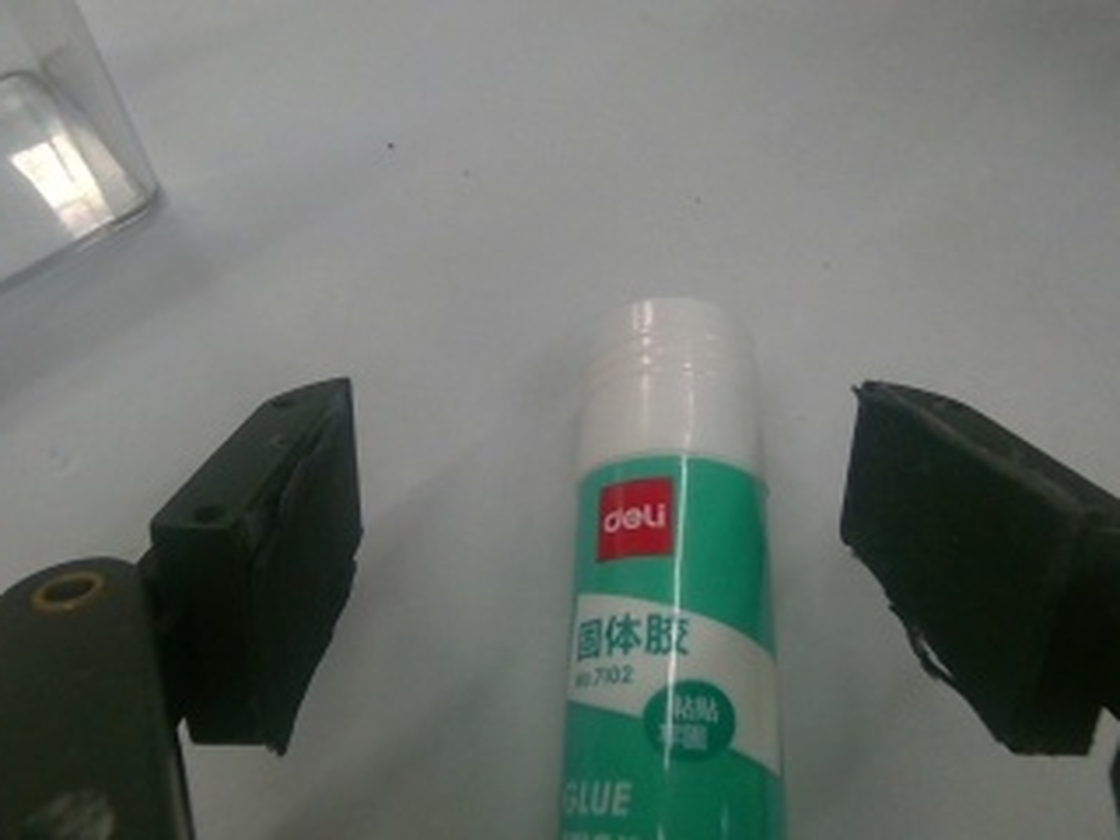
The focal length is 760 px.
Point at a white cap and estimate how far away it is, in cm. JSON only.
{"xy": [673, 390], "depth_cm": 9.9}
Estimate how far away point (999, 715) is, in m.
0.07
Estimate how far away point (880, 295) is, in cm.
14.1
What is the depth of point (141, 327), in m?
0.13
